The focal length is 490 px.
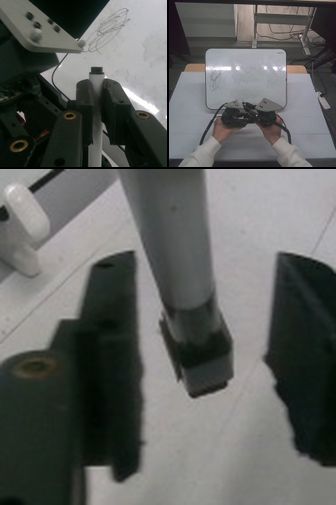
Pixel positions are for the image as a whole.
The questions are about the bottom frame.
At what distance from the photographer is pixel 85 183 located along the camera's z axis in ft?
0.857

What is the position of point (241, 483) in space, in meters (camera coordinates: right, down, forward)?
(0.029, 0.058, 0.194)

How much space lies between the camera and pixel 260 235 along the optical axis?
28.9 centimetres

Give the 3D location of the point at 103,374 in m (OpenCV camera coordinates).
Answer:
(-0.011, 0.006, 0.084)

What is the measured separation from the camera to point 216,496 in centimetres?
18.7

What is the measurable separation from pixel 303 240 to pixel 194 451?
0.167 meters

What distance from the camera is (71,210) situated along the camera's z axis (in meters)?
0.246

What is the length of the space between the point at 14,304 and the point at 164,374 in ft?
0.225

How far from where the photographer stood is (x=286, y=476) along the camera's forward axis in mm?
203

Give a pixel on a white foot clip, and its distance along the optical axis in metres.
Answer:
(16, 215), 0.187 metres

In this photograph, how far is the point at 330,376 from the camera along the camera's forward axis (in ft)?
0.267

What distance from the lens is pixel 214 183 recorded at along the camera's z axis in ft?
0.993

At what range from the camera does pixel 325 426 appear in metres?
0.084
